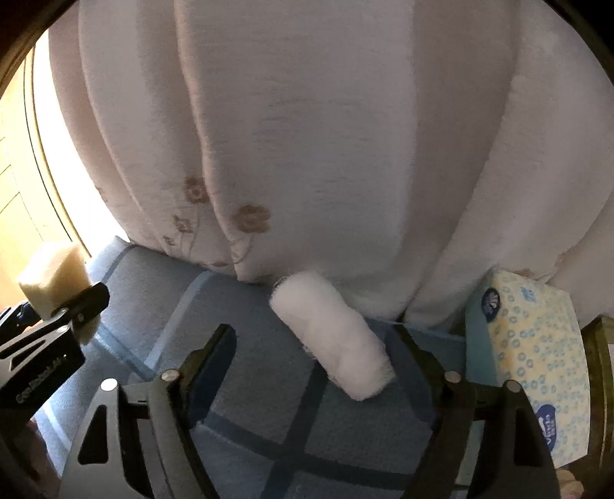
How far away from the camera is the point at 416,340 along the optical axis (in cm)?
13.8

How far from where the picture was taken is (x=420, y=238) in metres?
0.104

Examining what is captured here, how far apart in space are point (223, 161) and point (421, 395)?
0.109 meters

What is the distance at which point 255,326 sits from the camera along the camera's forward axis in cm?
14.3

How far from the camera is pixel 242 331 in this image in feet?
0.462

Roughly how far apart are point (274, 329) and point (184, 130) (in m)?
0.122

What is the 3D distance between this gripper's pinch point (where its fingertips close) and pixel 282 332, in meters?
0.022

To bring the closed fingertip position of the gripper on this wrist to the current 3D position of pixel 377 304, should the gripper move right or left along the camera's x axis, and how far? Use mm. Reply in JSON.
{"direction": "right", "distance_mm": 43}

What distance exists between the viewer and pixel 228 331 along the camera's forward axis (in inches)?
3.92

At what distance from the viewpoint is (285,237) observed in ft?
0.356

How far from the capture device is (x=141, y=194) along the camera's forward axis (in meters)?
0.120

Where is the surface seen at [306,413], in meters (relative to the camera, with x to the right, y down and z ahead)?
(-0.001, 0.078, 0.107)

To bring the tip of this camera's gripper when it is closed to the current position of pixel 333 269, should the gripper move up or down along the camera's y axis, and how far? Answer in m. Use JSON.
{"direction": "up", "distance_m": 0.034}

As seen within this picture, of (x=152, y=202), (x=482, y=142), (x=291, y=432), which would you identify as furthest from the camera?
(x=152, y=202)

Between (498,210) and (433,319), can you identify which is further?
(433,319)

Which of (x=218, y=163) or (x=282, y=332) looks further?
(x=282, y=332)

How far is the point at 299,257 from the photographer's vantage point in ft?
0.397

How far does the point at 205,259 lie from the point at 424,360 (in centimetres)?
15.1

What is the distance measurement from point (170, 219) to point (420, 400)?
0.549ft

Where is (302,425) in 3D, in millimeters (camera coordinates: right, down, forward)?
(-3, 83, 103)

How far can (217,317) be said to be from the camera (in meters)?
0.147

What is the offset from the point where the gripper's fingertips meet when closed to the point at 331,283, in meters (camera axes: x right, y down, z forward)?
(0.013, -0.026, 0.009)

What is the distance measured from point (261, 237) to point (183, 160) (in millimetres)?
57

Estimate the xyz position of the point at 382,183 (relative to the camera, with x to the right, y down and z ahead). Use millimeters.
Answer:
(27, -30, 81)

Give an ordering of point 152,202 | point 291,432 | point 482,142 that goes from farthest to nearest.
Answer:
point 152,202 → point 291,432 → point 482,142

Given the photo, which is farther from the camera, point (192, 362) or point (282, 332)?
point (282, 332)
